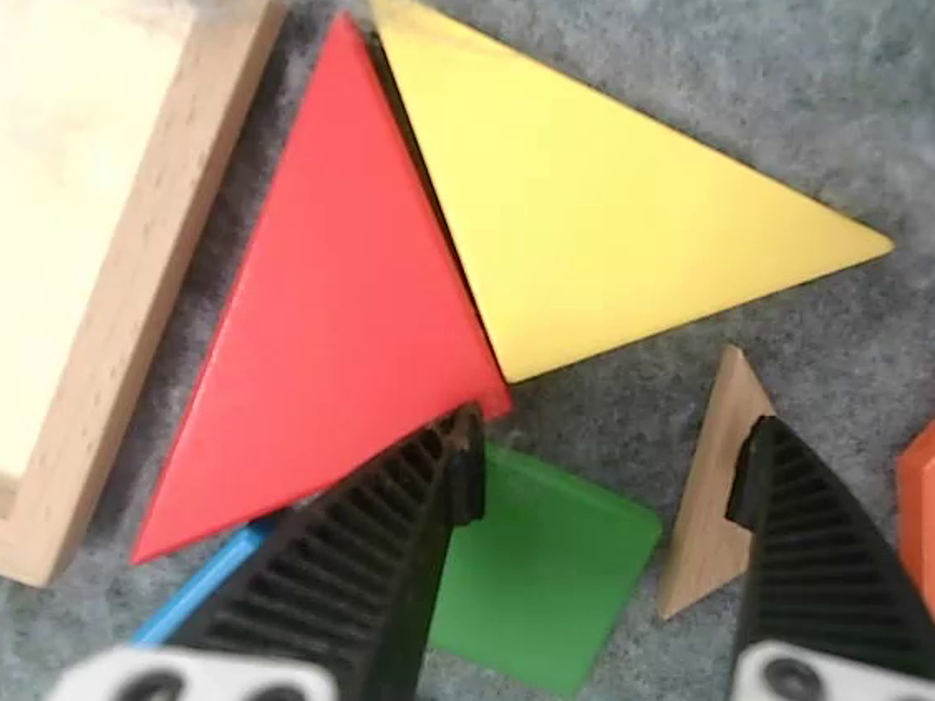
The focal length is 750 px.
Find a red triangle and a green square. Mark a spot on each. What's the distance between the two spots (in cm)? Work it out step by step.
Red triangle: at (327, 325), depth ≈ 12.2 cm
Green square: at (541, 569), depth ≈ 12.6 cm
Offset across the image ≈ 5.4 cm
Depth offset = 12.6 - 12.2 = 0.4 cm
Straight-line distance = √(offset across the image² + depth offset²) = √(5.4² + 0.4²) = 5.4 cm
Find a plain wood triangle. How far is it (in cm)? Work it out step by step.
Location: (713, 494)
Edges: (697, 600), (754, 372)
Size in the image = √((754 - 697)² + (600 - 372)²) = 235 px
Physical size ≈ 4.0 cm
Depth = focal length · physical size / size in the image = 750 · 4.0 / 235 = 12.8 cm
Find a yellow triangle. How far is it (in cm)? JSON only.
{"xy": [591, 209], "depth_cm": 12.3}
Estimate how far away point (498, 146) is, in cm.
12.2
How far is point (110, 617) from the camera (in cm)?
13.4
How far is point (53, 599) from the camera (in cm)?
13.4
